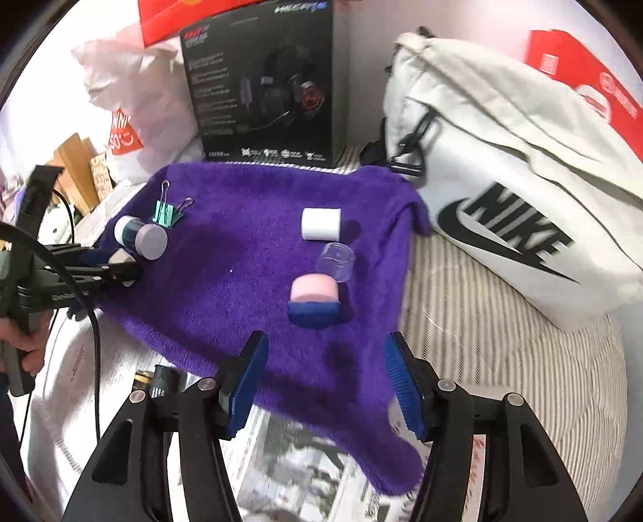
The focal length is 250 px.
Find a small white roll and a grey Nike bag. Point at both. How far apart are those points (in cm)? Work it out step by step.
Small white roll: at (320, 223), depth ~ 20.5 cm
Grey Nike bag: at (519, 173), depth ~ 13.3 cm
Gap across the image ~ 15.3 cm
Depth gap = 20.5 - 13.3 = 7.2 cm
Distance = sqrt(gap across the image**2 + depth gap**2) = sqrt(15.3**2 + 7.2**2) = 16.9 cm
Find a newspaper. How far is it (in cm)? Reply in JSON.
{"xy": [286, 474], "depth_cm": 11.7}
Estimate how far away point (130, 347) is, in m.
0.163
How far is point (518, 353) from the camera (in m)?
0.156
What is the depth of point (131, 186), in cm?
32.9
